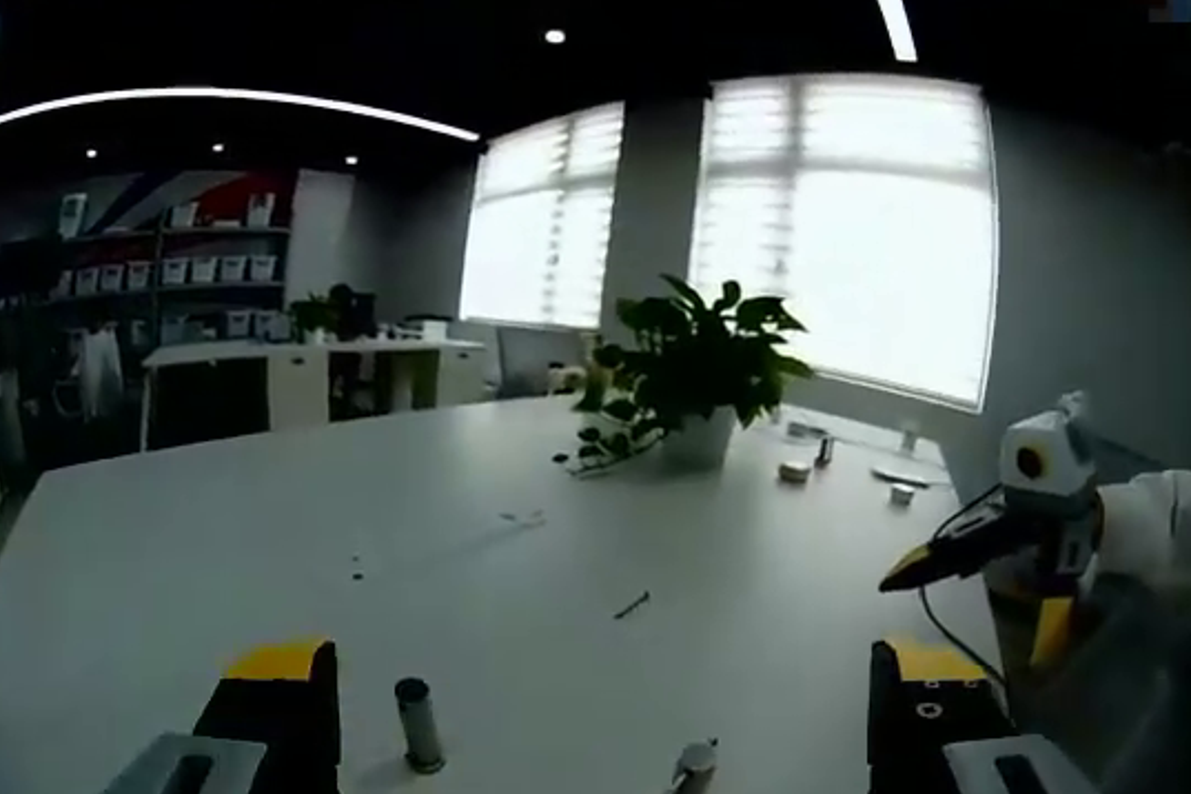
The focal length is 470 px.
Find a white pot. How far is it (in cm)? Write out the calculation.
Location: (695, 446)
Opposite edges: (664, 439), (728, 439)
Apparent size = 728 - 664 = 64 px
Physical size ≈ 12.5 cm
Depth = focal length * physical size / apparent size = 470 * 12.5 / 64 = 91.8 cm
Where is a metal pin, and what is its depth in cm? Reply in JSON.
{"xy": [415, 699], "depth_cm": 20.3}
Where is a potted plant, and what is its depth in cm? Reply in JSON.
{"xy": [706, 369], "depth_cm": 82.1}
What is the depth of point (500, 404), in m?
1.263
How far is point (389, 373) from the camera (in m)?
3.457
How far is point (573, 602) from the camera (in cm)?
42.0
